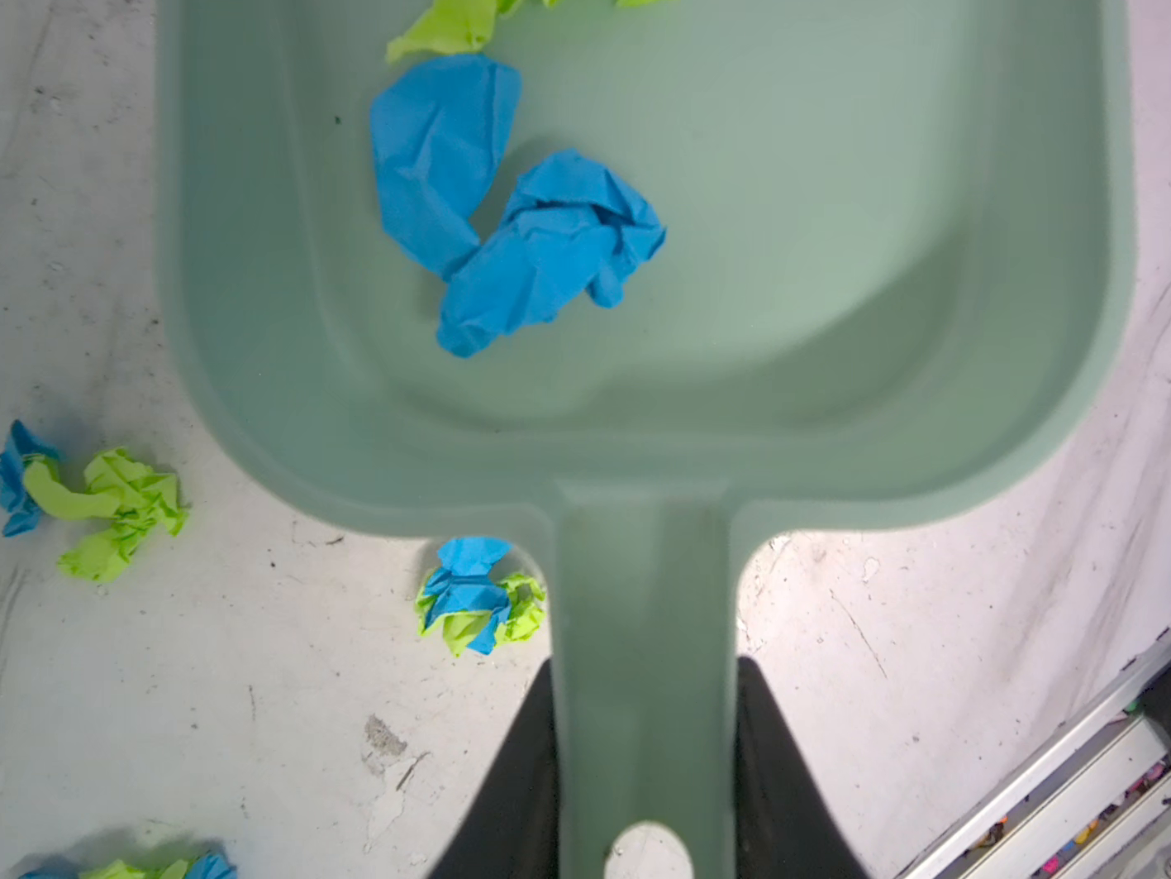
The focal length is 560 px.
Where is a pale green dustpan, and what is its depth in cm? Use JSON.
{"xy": [861, 119], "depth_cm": 10.2}
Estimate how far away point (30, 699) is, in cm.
20.8
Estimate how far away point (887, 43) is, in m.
0.101
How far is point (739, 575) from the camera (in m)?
0.075
